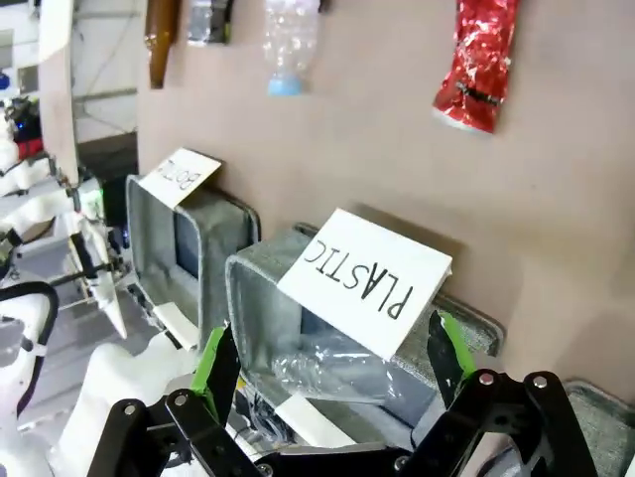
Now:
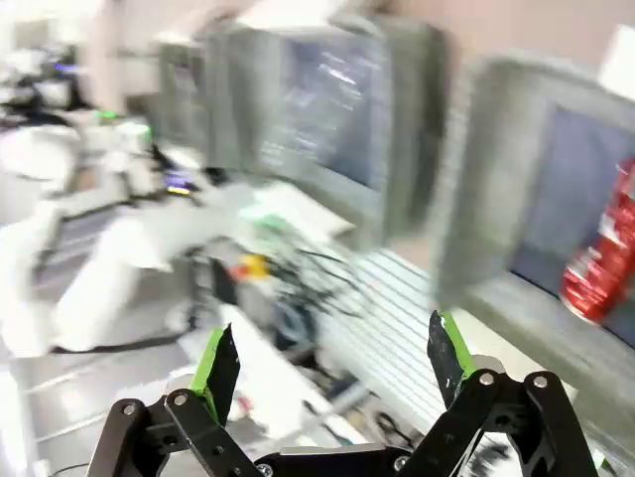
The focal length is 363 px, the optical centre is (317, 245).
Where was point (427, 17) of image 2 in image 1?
[476, 301]
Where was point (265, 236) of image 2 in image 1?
hidden
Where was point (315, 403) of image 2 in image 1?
out of view
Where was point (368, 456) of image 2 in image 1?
on the gripper
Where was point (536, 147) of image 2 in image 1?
hidden
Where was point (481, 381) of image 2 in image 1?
on the gripper
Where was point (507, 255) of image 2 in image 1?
out of view
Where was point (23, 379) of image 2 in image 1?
out of view
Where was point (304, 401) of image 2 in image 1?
out of view
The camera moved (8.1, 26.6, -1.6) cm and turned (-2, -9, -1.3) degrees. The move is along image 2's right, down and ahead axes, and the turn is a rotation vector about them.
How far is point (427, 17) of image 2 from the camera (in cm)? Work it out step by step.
Match in image 1: (476, 301)
Lens distortion: too large to triangulate
Depth ≈ 29.4 cm
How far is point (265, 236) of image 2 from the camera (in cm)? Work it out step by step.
Match in image 1: hidden, so can't triangulate
Depth ≈ 89.4 cm
